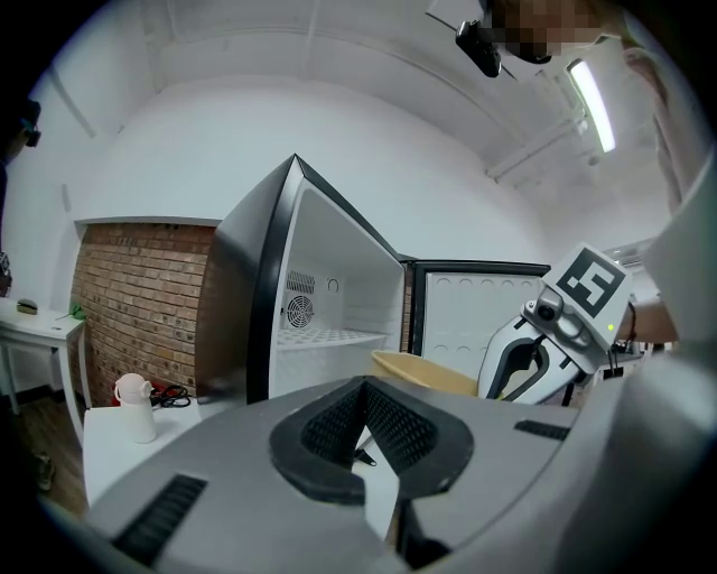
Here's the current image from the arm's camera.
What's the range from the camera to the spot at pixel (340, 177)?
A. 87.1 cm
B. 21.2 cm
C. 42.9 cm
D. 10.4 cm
A

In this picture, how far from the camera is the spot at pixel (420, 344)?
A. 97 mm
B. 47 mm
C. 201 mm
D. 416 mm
D

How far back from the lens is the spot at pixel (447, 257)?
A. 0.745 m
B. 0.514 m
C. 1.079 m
C

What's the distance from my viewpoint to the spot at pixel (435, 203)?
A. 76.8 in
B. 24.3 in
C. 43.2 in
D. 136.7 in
C

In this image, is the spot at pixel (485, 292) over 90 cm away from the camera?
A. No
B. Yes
A

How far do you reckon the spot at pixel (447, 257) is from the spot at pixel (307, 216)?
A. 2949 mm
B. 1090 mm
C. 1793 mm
B

